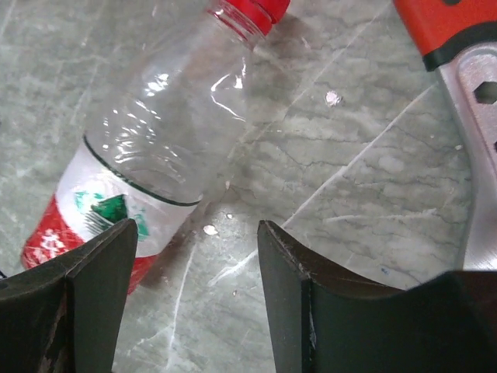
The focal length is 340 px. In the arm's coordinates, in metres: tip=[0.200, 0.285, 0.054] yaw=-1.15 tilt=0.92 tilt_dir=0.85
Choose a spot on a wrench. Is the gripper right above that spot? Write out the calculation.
Wrench: at (463, 31)
Spot straight below the gripper: (236, 215)
Error right in the image ≈ 0.097 m
Error up in the image ≈ 0.076 m
Image right, in the arm's axes = (cos(yaw), sin(yaw)) = (cos(-1.15), sin(-1.15)) = (0.408, -0.913)
Image up, in the arm's axes = (-sin(yaw), cos(yaw)) = (0.913, 0.408)
Move = error right × image right + error up × image up = 0.097 × (0.408, -0.913) + 0.076 × (0.913, 0.408) = (0.109, -0.058) m
New position = tip + move = (0.200, 0.285) + (0.109, -0.058) = (0.309, 0.227) m
Length of the move = √(0.109² + (-0.058)²) = 0.123 m
Lined up (within 0.02 m)? 0.123 ≥ 0.02, so no
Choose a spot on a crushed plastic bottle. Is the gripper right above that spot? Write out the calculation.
Crushed plastic bottle: at (164, 134)
Spot straight below the gripper: (236, 215)
Error right in the image ≈ -0.015 m
Error up in the image ≈ 0.041 m
Image right, in the arm's axes = (cos(yaw), sin(yaw)) = (cos(-1.15), sin(-1.15)) = (0.408, -0.913)
Image up, in the arm's axes = (-sin(yaw), cos(yaw)) = (0.913, 0.408)
Move = error right × image right + error up × image up = -0.015 × (0.408, -0.913) + 0.041 × (0.913, 0.408) = (0.031, 0.030) m
New position = tip + move = (0.200, 0.285) + (0.031, 0.030) = (0.231, 0.315) m
Length of the move = √(0.031² + 0.030²) = 0.043 m
Lined up (within 0.02 m)? 0.043 ≥ 0.02, so no
